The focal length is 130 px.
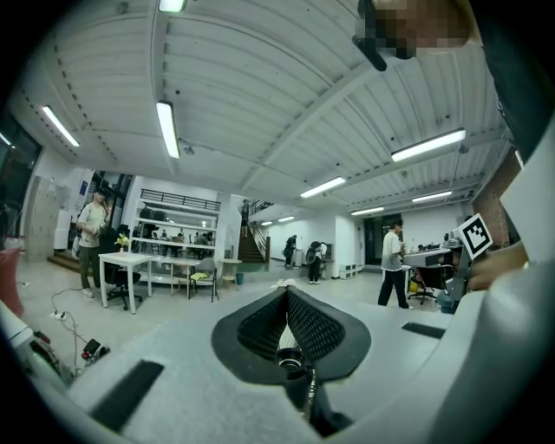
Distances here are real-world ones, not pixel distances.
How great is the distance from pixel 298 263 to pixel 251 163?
13.207 ft

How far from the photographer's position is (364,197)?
3958 millimetres

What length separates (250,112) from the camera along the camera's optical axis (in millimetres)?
1456

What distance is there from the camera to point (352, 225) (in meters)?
5.171

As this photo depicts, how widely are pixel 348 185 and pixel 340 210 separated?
75.42 inches

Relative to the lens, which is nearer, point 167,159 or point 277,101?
point 277,101

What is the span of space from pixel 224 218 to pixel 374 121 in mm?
3707

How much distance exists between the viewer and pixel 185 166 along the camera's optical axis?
105.63 inches

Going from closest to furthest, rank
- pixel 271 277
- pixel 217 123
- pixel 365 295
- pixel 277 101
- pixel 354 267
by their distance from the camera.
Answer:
1. pixel 277 101
2. pixel 217 123
3. pixel 365 295
4. pixel 271 277
5. pixel 354 267

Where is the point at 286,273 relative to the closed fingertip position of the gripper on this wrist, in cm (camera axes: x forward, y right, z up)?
(412.3, 18.4, -167.5)

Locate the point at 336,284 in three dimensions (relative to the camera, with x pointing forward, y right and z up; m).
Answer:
(3.661, 1.699, -1.910)

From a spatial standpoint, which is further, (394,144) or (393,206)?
(393,206)

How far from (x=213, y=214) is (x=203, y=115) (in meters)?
2.168

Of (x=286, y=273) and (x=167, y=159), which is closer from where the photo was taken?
(x=167, y=159)

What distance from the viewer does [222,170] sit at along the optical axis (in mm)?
2956

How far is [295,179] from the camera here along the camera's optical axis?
3.286 meters

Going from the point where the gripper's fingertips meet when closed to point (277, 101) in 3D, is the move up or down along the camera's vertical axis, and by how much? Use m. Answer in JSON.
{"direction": "up", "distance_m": 1.570}

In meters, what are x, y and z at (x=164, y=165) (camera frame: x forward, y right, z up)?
(2.494, -2.918, 1.432)

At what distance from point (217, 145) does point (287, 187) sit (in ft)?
7.332

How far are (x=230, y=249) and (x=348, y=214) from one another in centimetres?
521.8

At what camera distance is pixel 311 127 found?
1677 millimetres

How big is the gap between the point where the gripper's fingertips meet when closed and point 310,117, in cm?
183.5

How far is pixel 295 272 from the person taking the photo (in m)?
4.444

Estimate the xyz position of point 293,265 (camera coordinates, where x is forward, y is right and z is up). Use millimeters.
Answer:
(5096, 506, -1750)

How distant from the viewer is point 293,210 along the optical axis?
5.615m

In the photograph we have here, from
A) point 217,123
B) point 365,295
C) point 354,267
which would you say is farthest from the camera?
point 354,267

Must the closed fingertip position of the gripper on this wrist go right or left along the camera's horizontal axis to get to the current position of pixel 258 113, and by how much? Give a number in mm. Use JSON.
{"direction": "left", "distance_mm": 309}
